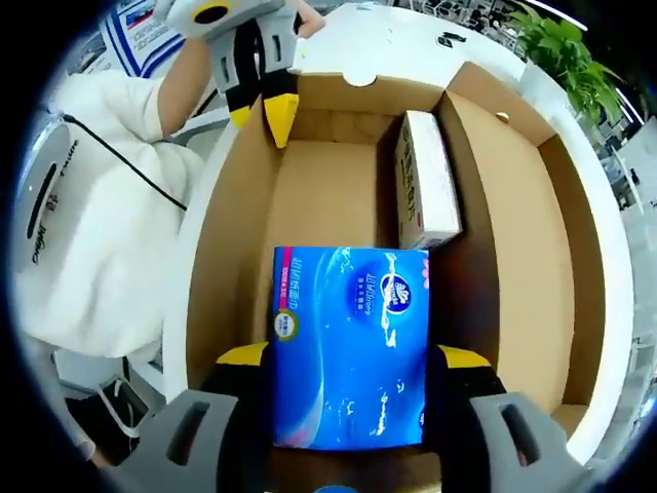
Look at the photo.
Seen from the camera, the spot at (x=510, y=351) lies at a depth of 8.1 cm.
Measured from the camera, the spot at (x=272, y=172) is 18.7 cm away.
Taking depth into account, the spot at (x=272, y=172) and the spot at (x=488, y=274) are 19.2 cm apart.
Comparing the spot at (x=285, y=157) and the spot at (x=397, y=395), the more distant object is the spot at (x=285, y=157).
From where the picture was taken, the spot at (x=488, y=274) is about 10.0 cm away.
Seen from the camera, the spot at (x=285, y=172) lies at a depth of 20.8 cm.
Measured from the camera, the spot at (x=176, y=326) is 16.3 cm away.
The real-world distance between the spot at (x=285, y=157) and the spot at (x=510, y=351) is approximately 25.3 cm.
